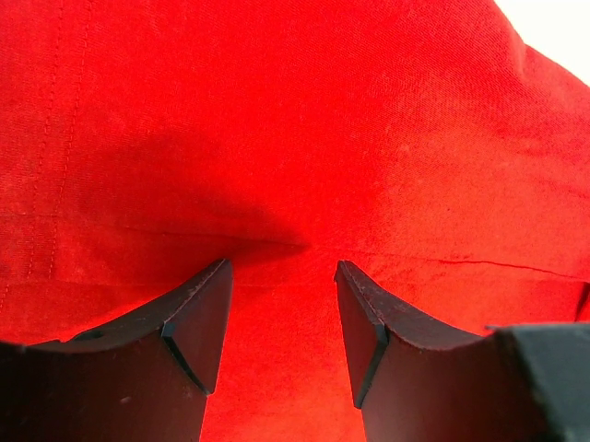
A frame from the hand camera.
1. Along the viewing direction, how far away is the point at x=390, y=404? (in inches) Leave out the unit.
3.5
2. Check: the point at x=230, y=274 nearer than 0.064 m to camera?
no
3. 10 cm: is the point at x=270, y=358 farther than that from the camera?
yes
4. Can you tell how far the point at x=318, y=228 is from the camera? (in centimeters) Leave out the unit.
16.1
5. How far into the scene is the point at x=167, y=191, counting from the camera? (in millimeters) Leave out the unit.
126
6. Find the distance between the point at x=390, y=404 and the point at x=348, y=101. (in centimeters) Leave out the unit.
10.3
